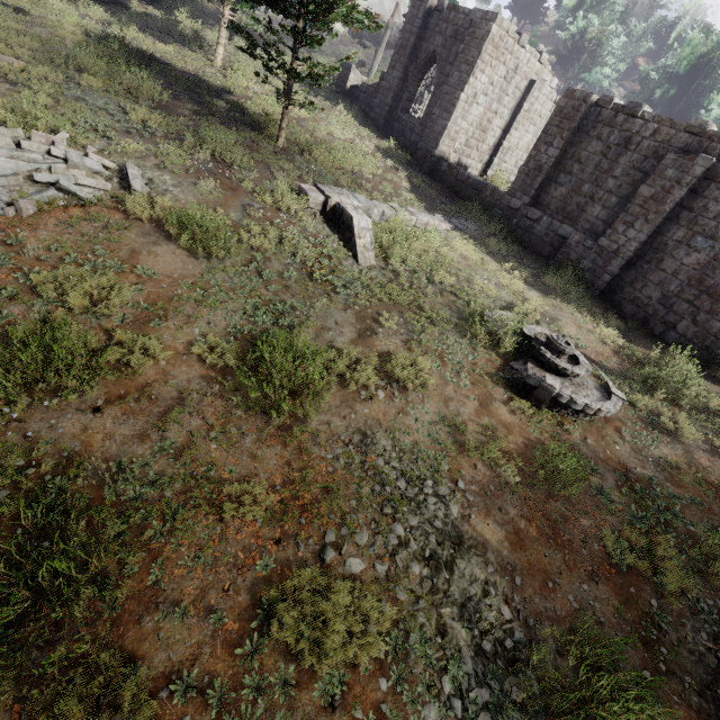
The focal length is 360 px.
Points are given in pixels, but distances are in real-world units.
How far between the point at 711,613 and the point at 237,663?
285 inches

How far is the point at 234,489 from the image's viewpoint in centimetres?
513

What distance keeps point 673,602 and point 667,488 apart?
267 centimetres

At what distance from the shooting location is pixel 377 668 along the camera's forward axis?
4.31m

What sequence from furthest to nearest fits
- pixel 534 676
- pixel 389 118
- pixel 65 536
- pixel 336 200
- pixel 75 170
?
pixel 389 118
pixel 336 200
pixel 75 170
pixel 534 676
pixel 65 536

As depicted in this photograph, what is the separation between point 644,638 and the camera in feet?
17.7

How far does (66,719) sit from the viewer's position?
318 cm

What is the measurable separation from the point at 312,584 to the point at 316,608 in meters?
0.26

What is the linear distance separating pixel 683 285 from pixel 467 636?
13933mm

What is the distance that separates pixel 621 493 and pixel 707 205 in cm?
1088

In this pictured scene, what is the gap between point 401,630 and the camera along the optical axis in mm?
4652

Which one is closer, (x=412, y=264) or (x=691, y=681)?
(x=691, y=681)

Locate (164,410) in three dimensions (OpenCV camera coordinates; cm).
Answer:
(-306, 79, 565)

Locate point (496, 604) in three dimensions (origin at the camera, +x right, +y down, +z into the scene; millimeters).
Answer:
(1977, 3539, 5207)

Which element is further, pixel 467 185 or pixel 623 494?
pixel 467 185

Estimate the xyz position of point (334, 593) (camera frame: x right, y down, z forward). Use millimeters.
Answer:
(-326, 3004, 4633)

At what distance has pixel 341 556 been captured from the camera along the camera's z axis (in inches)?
200

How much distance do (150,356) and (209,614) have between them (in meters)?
3.95

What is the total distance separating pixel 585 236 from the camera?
14531 mm

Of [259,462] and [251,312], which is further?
[251,312]

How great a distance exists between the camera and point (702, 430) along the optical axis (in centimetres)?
936

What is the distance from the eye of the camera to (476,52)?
55.2 feet

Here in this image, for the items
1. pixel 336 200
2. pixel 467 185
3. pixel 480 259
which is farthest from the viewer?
pixel 467 185
